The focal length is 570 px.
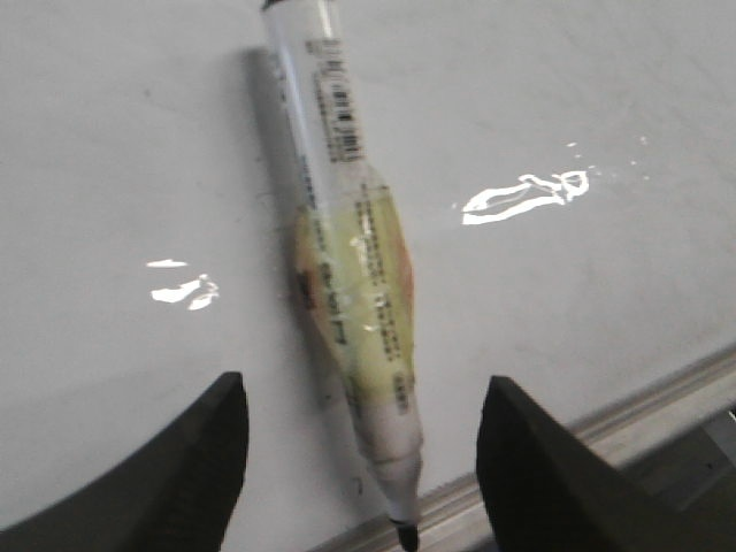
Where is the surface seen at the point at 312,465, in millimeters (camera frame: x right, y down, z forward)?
(-15, 55, 147)

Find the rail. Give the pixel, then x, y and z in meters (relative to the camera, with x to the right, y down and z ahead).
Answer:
(645, 403), at (0.094, 0.051, 0.194)

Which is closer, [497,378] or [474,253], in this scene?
[497,378]

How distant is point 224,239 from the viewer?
0.441 ft

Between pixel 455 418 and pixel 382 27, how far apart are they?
0.359ft

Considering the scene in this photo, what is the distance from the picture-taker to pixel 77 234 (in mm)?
122

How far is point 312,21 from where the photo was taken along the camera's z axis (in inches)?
4.79

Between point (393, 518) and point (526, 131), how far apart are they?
114mm

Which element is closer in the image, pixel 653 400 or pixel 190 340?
pixel 190 340

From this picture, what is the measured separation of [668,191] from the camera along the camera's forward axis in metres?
0.19

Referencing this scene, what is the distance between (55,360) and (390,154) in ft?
0.30

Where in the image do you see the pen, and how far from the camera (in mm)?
(332, 194), 121 mm

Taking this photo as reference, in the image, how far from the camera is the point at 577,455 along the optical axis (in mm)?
84

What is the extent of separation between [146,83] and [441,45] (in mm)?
77

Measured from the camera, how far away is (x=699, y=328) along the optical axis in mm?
203

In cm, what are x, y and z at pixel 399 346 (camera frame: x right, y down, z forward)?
(0.7, 2.1, 12.7)

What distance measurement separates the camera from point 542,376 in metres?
0.18

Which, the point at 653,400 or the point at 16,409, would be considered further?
the point at 653,400

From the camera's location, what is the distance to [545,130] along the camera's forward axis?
172mm
